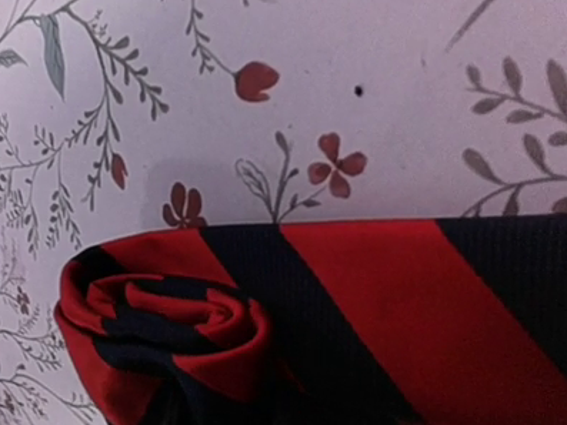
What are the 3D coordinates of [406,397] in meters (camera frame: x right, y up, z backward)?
(0.021, -0.031, -0.077)

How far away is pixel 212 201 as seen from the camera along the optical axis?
0.113 meters

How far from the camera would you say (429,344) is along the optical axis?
73 mm

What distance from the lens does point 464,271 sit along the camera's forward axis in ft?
0.223

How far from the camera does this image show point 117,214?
13.9cm

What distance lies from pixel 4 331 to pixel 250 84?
0.675ft

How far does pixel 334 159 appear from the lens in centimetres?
9.1

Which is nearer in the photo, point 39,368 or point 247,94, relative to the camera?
point 247,94

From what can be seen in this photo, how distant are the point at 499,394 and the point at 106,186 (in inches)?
4.69

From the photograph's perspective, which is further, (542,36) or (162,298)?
(162,298)

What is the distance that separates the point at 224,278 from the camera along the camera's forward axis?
0.331 ft

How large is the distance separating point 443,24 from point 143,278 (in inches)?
3.28

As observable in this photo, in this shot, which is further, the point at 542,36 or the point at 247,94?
the point at 247,94

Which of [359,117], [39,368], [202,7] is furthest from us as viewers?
[39,368]

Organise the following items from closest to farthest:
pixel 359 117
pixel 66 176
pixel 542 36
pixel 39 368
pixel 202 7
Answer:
pixel 542 36 < pixel 359 117 < pixel 202 7 < pixel 66 176 < pixel 39 368

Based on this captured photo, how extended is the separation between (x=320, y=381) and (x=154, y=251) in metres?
0.050

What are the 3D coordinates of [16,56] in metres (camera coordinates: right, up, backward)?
(-0.114, 0.066, -0.179)

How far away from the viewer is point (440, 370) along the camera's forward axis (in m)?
0.072

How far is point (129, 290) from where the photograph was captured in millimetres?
108

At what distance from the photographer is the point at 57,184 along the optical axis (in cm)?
16.2

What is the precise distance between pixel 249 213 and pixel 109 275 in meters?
0.041

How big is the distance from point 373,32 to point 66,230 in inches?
5.05

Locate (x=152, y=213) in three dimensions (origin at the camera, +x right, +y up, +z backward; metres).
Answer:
(-0.035, 0.000, -0.128)
